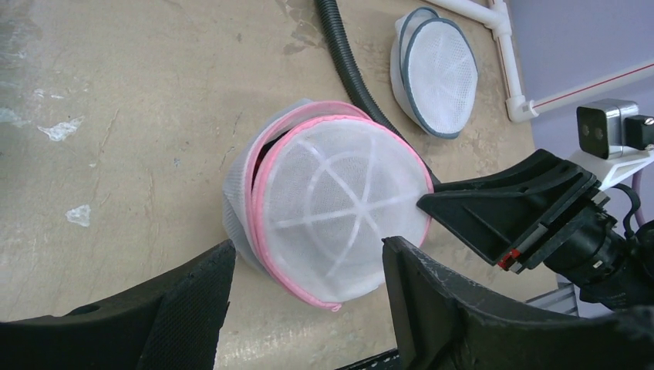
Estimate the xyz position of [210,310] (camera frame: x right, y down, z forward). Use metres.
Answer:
(-0.043, 0.043, 0.115)

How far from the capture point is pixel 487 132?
601 mm

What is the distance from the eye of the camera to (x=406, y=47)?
0.422 m

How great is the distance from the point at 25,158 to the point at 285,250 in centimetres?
21.0

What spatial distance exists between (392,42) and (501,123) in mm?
286

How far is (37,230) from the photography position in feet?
0.803

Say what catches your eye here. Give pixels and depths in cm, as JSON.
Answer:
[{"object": "bag", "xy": [339, 223], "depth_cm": 24.8}]

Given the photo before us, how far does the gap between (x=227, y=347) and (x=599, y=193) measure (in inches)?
13.10

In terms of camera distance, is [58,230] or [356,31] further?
[356,31]

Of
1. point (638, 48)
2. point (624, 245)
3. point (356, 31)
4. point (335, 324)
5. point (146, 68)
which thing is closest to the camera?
point (624, 245)

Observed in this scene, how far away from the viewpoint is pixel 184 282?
0.315ft

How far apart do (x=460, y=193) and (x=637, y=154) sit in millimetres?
131

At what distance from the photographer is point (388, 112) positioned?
0.468 m

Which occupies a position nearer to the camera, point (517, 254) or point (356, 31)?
point (517, 254)

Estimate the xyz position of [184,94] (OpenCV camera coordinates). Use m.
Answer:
(-0.143, -0.091, 0.319)

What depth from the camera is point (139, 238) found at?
28.0cm

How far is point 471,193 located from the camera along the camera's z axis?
27.2cm

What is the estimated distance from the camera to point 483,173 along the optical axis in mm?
574
